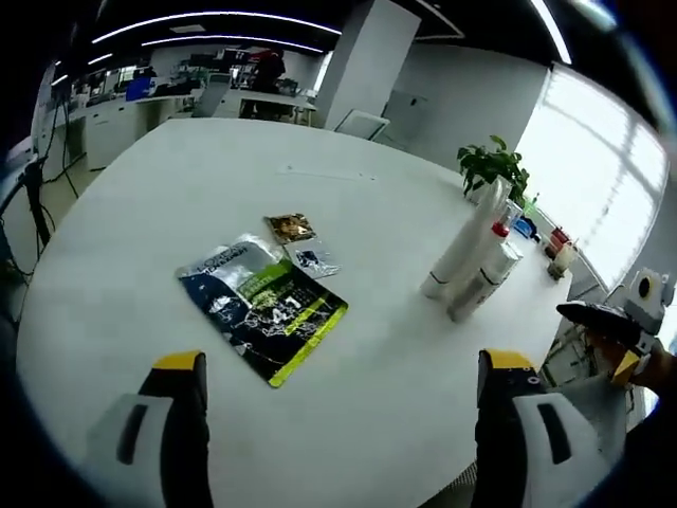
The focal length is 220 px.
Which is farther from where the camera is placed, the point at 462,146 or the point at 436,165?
the point at 462,146

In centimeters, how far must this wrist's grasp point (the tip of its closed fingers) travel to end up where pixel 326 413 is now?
8.5

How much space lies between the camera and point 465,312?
259 mm

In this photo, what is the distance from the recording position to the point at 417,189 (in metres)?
0.68

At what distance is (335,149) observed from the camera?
729 millimetres

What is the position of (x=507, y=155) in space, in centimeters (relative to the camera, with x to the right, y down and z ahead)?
(74.0, -44.4, 73.3)

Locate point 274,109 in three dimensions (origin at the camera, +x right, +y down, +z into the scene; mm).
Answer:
(-962, -2016, 2556)

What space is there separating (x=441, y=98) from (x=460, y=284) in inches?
128.69

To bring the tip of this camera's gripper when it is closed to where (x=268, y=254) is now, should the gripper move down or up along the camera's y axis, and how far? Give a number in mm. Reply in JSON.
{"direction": "up", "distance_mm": 49}

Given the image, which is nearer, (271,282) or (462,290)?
(271,282)

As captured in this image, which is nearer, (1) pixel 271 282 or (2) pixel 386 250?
(1) pixel 271 282

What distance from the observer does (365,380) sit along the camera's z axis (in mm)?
183

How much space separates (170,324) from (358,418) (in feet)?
0.61

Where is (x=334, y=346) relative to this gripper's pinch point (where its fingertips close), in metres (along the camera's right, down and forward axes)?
(-0.006, 0.039, 0.078)

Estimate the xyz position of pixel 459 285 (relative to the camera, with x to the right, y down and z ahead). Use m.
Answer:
(0.180, 0.049, 0.310)

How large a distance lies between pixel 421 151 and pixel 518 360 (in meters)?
3.34

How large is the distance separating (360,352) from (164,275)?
0.735 ft

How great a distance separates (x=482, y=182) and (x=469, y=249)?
77.0 centimetres

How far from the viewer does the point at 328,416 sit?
148 millimetres

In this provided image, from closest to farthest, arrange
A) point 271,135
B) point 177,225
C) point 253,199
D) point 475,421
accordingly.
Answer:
point 475,421 < point 177,225 < point 253,199 < point 271,135

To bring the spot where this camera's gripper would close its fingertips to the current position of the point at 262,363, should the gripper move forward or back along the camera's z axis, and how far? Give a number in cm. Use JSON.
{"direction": "forward", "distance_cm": 4.0}

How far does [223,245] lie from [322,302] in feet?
0.46

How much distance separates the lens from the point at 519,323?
1.062 feet

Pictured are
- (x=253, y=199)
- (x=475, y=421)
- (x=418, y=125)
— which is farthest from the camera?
(x=418, y=125)

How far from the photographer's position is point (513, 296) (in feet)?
1.28

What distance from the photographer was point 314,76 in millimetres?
4170

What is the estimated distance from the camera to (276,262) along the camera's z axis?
0.827ft
